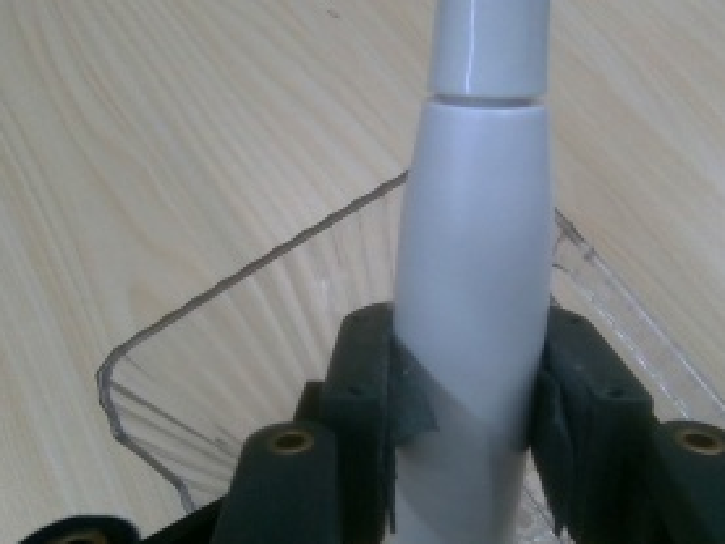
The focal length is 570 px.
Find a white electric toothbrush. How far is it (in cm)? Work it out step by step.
Location: (472, 299)
Edges: (396, 310), (545, 311)
Span in the image = sqrt((545 - 396)**2 + (311 - 310)**2) = 149 px
Actual span ~ 2.3 cm
Distance = focal length * actual span / span in the image = 570 * 2.3 / 149 = 8.8 cm
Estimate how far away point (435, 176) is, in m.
0.081
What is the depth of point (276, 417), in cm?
20.9
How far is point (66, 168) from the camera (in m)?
0.254
